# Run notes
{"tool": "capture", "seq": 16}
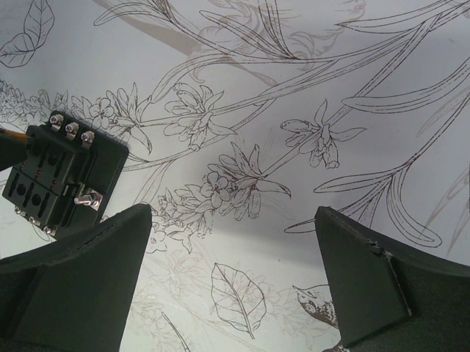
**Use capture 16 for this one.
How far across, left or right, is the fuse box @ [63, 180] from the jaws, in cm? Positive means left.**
+11.0

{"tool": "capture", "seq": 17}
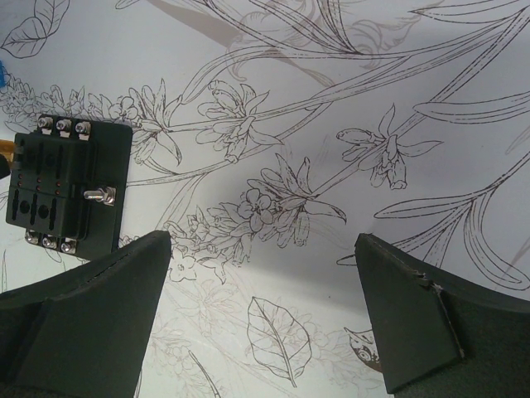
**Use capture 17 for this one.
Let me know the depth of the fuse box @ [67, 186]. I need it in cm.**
18.5

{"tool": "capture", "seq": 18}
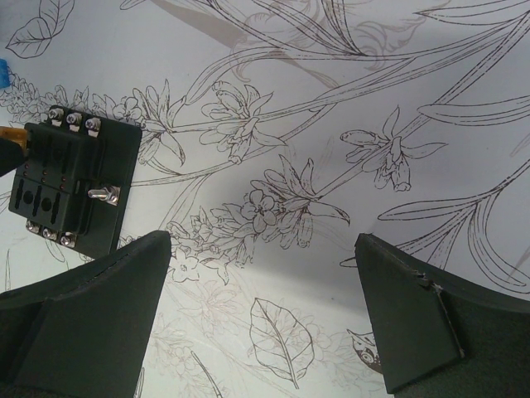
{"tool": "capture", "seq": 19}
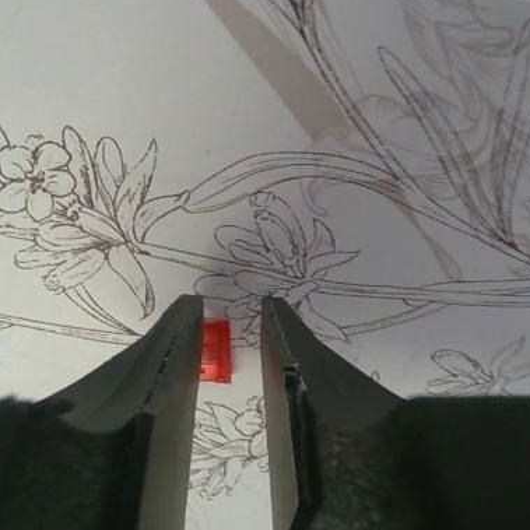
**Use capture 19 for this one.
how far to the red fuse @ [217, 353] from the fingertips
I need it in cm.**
1.9

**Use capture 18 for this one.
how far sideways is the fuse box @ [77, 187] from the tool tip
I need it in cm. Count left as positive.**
+10.6

